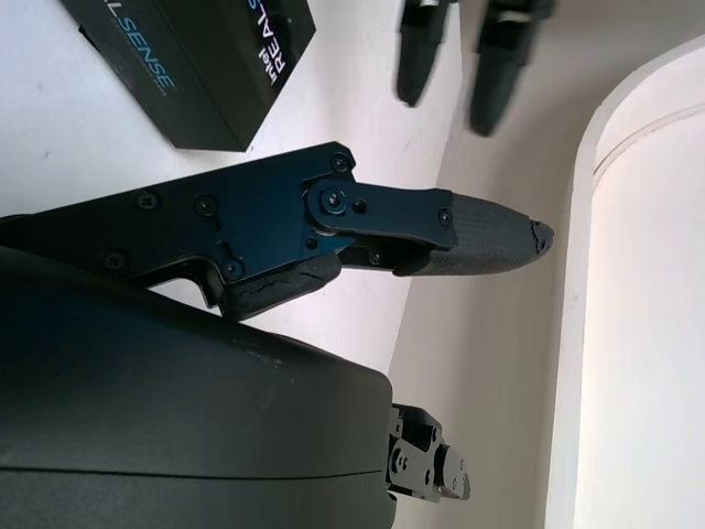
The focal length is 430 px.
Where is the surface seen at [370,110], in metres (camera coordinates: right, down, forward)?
(0.010, -0.178, 0.497)

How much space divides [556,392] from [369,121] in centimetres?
39.1

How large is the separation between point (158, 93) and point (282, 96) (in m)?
0.143

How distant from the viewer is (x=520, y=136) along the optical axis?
897mm

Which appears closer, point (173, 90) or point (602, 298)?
point (173, 90)

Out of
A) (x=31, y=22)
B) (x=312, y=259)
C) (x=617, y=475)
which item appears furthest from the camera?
(x=617, y=475)

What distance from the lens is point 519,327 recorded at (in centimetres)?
64.8

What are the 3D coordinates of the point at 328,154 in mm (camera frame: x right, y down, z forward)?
(-7, -24, 94)

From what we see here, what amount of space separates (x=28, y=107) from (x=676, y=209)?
2.887 ft

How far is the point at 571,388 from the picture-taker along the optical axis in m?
0.514

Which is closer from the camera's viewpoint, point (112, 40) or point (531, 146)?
point (112, 40)

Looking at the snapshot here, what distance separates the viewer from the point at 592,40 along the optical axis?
961 mm

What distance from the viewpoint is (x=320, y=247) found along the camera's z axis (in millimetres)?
88

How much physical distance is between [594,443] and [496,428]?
0.144 meters

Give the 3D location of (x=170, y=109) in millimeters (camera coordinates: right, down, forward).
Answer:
(-84, -69, 189)

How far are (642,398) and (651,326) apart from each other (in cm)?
11.4

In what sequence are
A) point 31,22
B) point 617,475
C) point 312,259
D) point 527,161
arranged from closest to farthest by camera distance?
point 312,259 → point 31,22 → point 617,475 → point 527,161

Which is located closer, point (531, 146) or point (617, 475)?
point (617, 475)

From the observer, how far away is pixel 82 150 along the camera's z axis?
0.176 meters

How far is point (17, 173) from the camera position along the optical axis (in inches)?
6.08

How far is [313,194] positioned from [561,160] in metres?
0.863

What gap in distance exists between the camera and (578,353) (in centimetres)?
53.9

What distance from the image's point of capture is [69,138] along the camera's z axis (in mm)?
170
